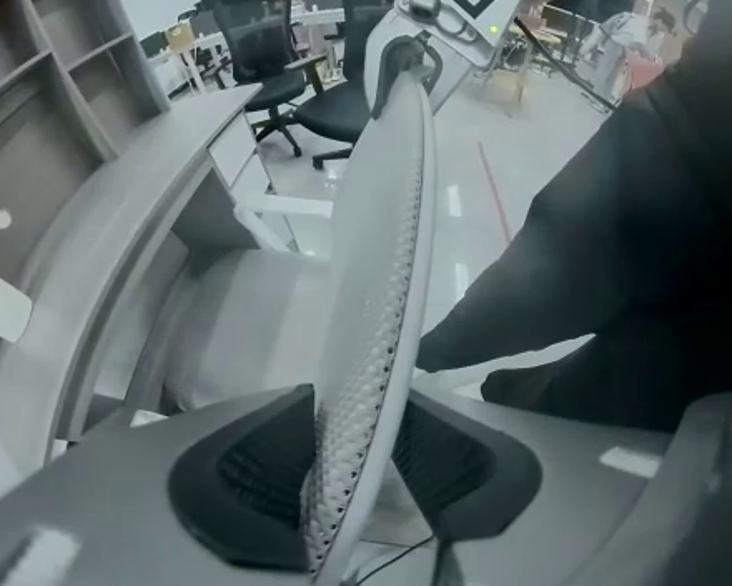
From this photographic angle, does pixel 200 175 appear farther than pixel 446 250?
No

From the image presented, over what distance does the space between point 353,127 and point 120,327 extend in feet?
3.63

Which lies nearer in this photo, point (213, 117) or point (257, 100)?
point (213, 117)

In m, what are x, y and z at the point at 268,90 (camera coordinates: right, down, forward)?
(-0.560, -1.180, 1.130)

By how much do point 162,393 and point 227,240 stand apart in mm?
534

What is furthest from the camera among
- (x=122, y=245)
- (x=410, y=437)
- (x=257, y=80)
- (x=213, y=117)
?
(x=257, y=80)

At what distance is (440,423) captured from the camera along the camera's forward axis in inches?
2.87

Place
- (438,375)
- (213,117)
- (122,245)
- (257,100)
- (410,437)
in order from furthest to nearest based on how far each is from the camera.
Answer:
(257,100), (438,375), (213,117), (122,245), (410,437)

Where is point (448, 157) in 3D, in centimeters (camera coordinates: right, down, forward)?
(54.0, -85.9, 143.8)

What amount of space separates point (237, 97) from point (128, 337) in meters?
0.80

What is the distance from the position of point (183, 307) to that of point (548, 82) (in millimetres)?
4348

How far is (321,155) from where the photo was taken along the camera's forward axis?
1.35 meters

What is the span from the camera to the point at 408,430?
8.9cm

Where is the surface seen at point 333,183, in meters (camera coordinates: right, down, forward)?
(-0.183, -0.626, 1.346)

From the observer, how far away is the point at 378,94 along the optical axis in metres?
0.22

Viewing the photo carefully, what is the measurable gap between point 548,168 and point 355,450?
2029mm

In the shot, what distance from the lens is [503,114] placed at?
1.73 meters

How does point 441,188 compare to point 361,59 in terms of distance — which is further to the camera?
point 441,188

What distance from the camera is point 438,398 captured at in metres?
0.09

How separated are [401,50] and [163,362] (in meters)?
0.92

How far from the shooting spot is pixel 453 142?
4.972 feet

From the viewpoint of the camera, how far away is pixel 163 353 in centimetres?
63.5

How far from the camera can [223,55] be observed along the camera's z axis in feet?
7.17
